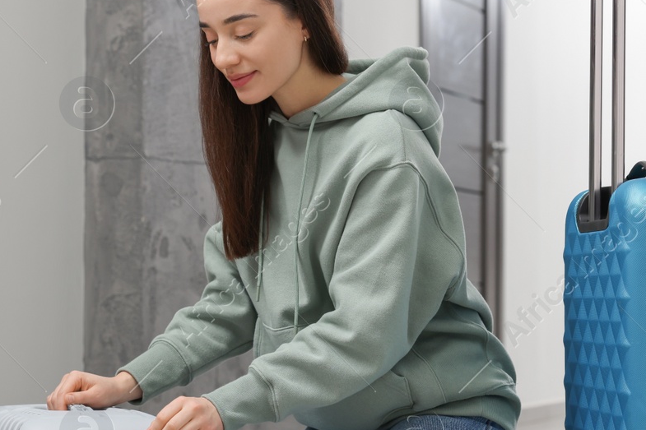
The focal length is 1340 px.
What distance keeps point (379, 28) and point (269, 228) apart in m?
2.37

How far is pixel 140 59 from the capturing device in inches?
118

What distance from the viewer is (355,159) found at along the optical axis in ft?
5.78

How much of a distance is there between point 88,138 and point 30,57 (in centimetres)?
24

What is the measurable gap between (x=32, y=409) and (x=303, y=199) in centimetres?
46

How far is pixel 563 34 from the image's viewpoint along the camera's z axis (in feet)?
19.2

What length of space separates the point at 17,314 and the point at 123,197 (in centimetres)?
36

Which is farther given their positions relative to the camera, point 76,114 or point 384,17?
point 384,17

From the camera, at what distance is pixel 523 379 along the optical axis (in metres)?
5.20

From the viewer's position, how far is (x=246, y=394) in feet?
5.23

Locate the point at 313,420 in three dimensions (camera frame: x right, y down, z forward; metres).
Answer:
(-0.01, 0.29, 1.89)

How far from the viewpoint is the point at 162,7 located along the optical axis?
3.07 metres

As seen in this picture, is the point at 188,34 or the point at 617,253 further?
the point at 188,34

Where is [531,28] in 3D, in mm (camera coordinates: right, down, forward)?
(842, -756, 5521)

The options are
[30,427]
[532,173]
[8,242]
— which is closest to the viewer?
[30,427]

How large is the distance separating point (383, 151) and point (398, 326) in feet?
0.75

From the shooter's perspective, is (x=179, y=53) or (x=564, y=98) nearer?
(x=179, y=53)

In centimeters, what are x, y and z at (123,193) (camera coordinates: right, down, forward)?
(-45, -5, 300)

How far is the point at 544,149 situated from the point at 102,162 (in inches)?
117

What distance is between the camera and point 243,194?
188cm

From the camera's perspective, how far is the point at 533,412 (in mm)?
5177

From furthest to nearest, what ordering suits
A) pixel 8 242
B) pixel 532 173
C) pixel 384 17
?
pixel 532 173 > pixel 384 17 > pixel 8 242

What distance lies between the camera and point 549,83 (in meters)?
5.68
